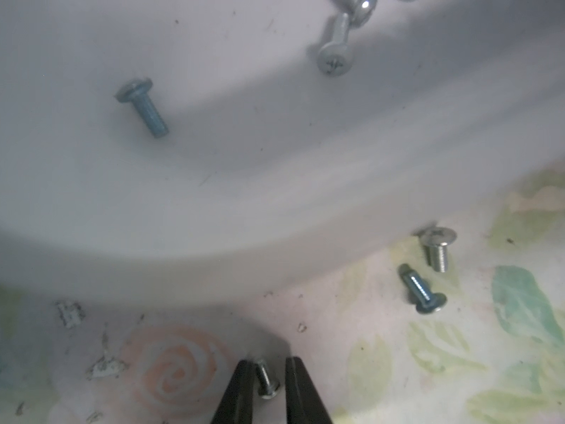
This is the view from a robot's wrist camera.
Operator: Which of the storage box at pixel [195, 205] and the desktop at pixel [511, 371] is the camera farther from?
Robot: the desktop
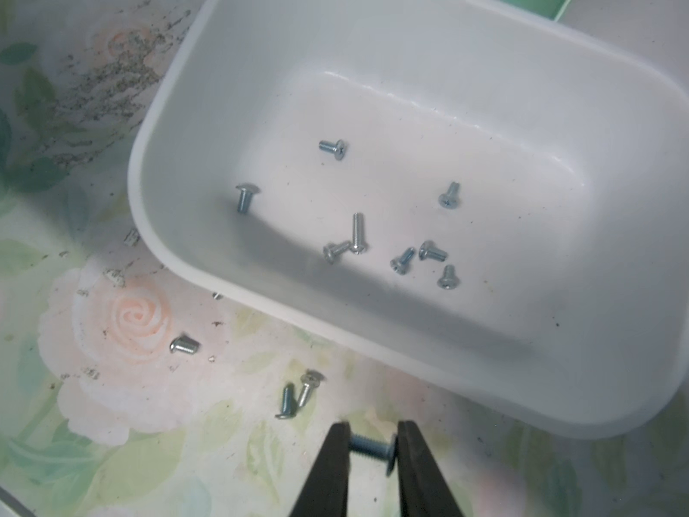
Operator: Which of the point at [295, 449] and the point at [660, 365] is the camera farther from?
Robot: the point at [295, 449]
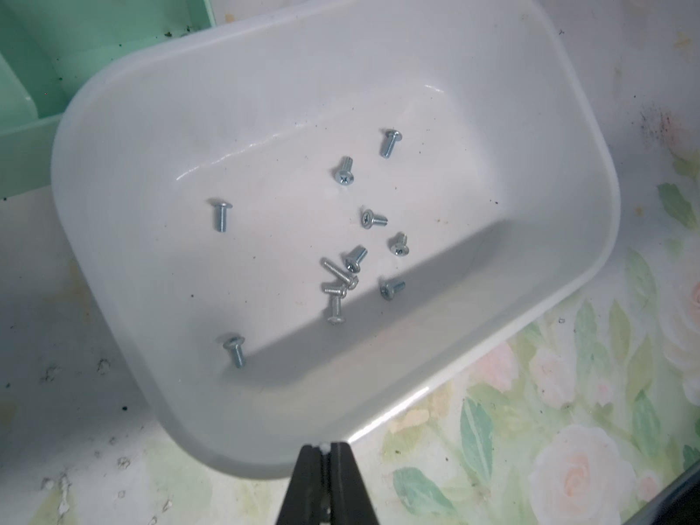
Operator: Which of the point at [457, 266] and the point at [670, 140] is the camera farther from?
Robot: the point at [670, 140]
